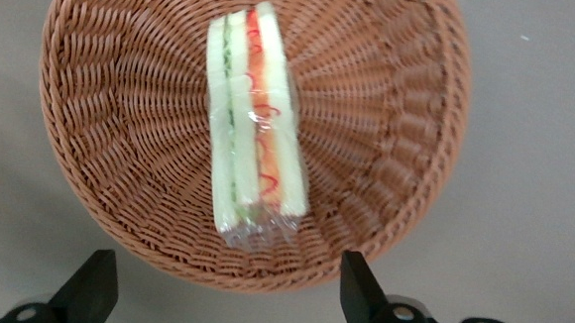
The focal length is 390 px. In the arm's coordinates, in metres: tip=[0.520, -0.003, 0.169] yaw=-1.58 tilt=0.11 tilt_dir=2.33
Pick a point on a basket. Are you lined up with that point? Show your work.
Basket: at (373, 32)
Going straight down, the gripper lands at: (242, 216)
Offset right in the image ≈ 0.085 m
Offset up in the image ≈ 0.094 m
Image right, in the arm's axes = (cos(yaw), sin(yaw)) = (cos(-1.58), sin(-1.58)) = (-0.009, -1.000)
Image up, in the arm's axes = (-sin(yaw), cos(yaw)) = (1.000, -0.009)
Move = offset right · image right + offset up · image up = 0.085 · (-0.009, -1.000) + 0.094 · (1.000, -0.009) = (0.093, -0.086) m
Goal = tip + move = (0.520, -0.003) + (0.093, -0.086) = (0.613, -0.089) m
Length of the move = √(0.093² + (-0.086)²) = 0.127 m
Lined up (within 0.02 m)? 0.127 ≥ 0.02, so no
